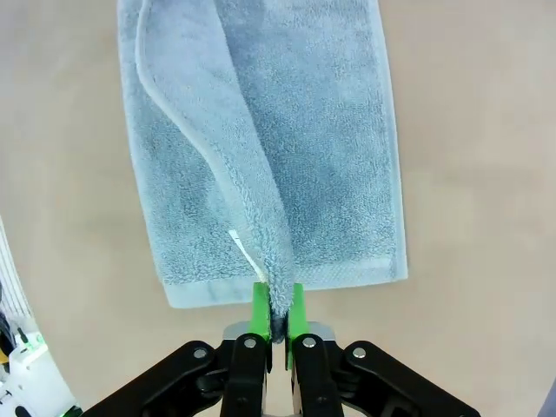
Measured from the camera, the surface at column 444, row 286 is 0.203 m away.
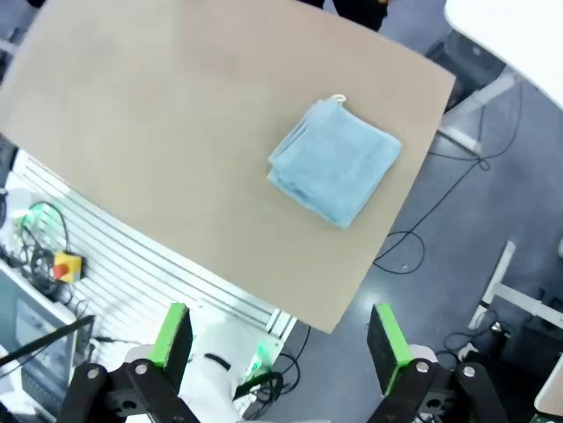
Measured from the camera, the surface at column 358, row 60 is 0.576 m away.
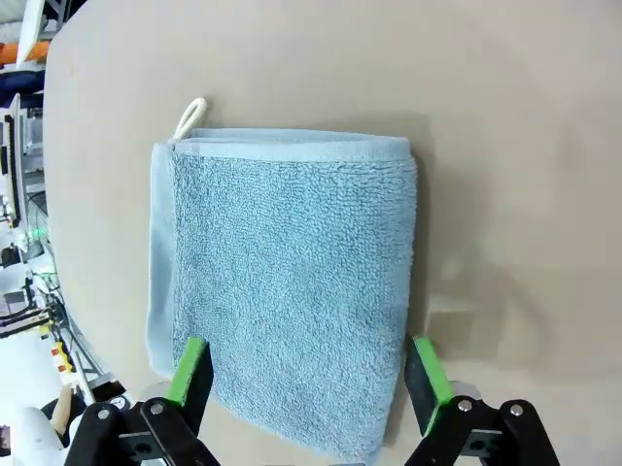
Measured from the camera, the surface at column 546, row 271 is 0.112 m away.
